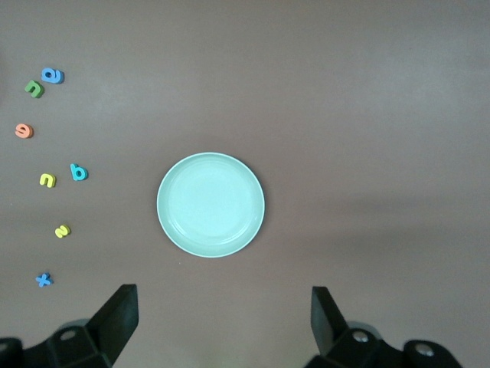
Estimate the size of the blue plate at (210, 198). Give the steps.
Real size: about 19.9 cm
Opposite edges: (157, 205), (264, 205)
Apparent size = 264 - 157 = 107 px
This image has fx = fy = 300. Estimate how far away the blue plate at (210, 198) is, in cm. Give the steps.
Depth = focal length * real size / apparent size = 300 * 19.9 / 107 = 55.8 cm
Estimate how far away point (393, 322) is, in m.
0.61
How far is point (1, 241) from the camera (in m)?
0.59
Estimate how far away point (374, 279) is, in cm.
59.2
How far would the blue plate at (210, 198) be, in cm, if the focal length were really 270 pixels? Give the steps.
Depth = focal length * real size / apparent size = 270 * 19.9 / 107 = 50.2 cm
